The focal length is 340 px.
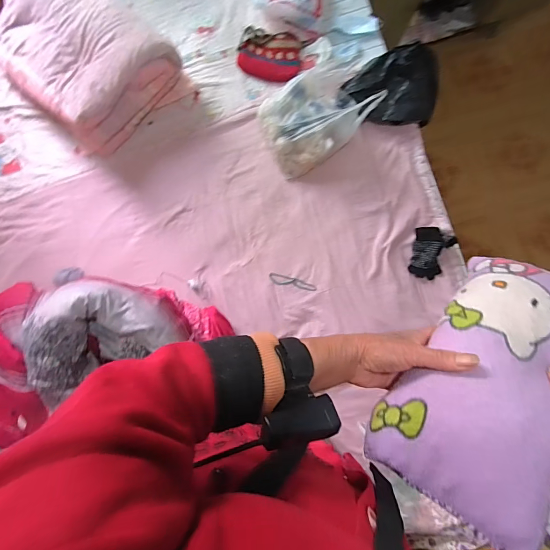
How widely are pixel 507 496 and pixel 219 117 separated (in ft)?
4.020

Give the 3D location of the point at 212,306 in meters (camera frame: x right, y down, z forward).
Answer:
(-0.205, 0.099, 1.105)

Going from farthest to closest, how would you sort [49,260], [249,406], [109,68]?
[49,260]
[109,68]
[249,406]

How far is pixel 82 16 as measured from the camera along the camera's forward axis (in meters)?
1.010

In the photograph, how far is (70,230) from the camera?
1.159 meters

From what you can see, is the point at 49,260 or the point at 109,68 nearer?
the point at 109,68

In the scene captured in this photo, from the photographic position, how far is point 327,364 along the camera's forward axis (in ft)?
1.162

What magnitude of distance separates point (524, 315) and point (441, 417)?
0.137m

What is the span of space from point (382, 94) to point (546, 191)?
1.367 m

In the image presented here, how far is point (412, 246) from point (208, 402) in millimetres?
1035

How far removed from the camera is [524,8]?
157.1cm

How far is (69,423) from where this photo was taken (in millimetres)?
210

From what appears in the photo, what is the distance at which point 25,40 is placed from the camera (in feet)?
3.443

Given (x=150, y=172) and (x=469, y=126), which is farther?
(x=469, y=126)

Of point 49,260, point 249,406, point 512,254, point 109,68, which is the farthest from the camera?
point 512,254

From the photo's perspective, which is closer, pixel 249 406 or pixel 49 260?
pixel 249 406

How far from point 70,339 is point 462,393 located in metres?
0.807

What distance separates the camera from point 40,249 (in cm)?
115.5

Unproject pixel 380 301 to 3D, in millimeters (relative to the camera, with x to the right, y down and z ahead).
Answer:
(337, 81, 1148)

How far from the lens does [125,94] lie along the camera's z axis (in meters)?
1.058

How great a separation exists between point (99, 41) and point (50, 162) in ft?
1.558

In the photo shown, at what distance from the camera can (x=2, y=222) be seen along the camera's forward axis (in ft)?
3.771

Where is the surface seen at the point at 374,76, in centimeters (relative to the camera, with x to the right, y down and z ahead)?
(32.9, -65.9, 112.2)
